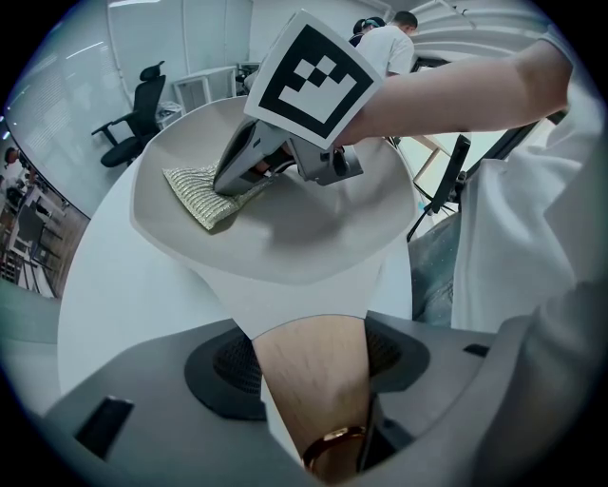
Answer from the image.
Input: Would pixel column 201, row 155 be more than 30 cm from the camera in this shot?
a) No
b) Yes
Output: a
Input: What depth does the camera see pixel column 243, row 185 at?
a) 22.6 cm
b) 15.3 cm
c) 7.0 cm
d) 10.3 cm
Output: b
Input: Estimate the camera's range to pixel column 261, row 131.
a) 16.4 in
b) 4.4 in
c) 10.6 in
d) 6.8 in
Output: b
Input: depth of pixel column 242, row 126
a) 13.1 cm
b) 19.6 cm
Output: a
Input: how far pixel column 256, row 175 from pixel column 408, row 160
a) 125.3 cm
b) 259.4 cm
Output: b
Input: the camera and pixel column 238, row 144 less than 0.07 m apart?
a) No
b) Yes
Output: a
